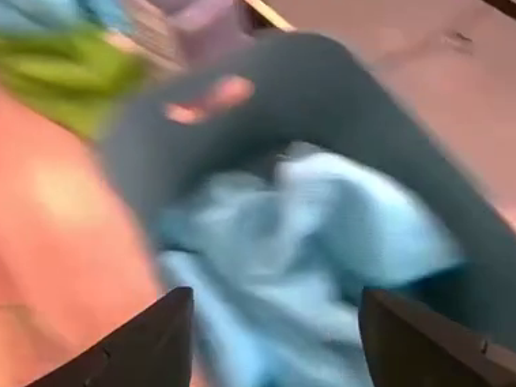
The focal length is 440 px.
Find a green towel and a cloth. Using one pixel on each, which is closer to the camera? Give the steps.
Green towel: pixel (64, 71), depth ≈ 45.0 cm
Cloth: pixel (279, 248), depth ≈ 24.3 cm
Comparison: 24.3 < 45.0
Closer: cloth
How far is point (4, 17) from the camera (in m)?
0.46
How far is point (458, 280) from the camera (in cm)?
26.0
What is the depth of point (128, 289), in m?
0.36
